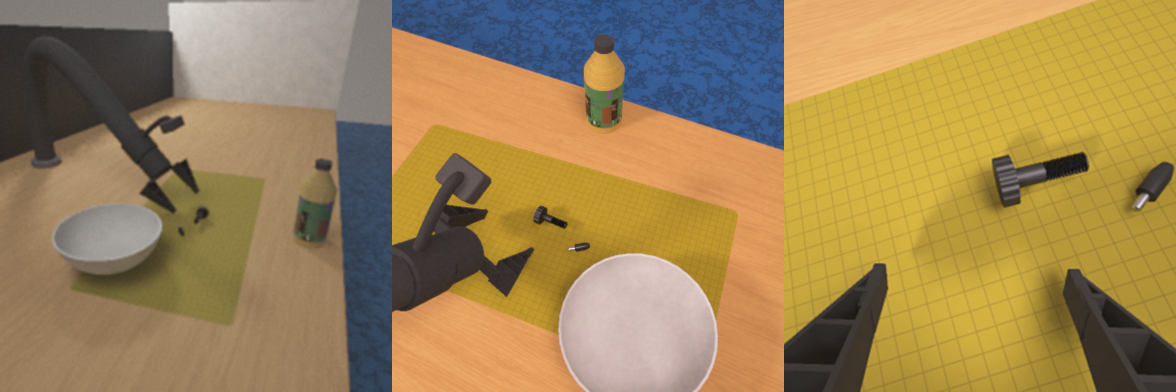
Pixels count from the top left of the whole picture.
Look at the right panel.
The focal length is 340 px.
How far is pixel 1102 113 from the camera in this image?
0.724ft

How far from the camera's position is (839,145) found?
22.4 centimetres

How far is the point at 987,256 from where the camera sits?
191mm

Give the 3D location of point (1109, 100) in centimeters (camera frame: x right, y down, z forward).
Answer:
(8.2, -6.1, 22.4)

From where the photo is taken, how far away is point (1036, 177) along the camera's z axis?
0.613ft

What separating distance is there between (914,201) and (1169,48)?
19.7 cm

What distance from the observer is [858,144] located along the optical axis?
0.734 feet

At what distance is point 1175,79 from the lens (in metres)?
0.23

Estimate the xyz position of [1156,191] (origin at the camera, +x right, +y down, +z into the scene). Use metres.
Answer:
(0.093, -0.002, 0.188)

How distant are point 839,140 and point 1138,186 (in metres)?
0.19

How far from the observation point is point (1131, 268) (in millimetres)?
184

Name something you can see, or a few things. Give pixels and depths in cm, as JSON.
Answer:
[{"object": "bolt", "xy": [1033, 174], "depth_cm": 18.6}, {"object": "plug", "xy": [1153, 184], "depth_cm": 18.9}]

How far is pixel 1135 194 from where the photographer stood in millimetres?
200
